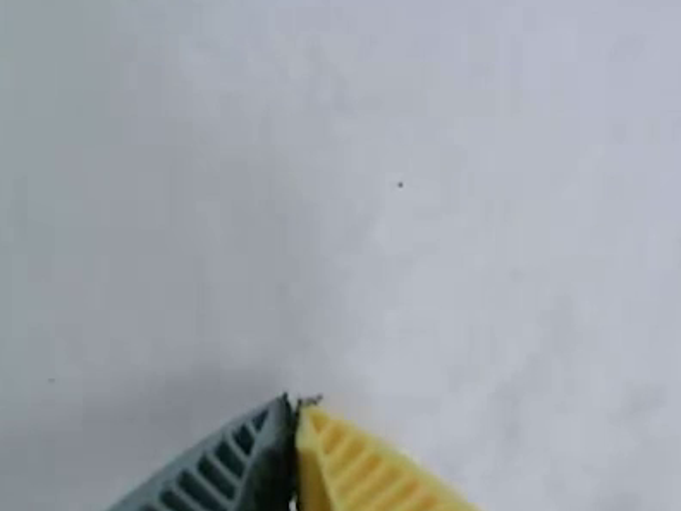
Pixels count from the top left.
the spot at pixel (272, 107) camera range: 5.8 inches
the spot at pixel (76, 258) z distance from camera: 5.5 inches
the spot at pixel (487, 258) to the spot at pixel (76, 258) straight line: 3.0 inches
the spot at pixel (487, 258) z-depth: 5.7 inches
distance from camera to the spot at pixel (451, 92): 5.9 inches
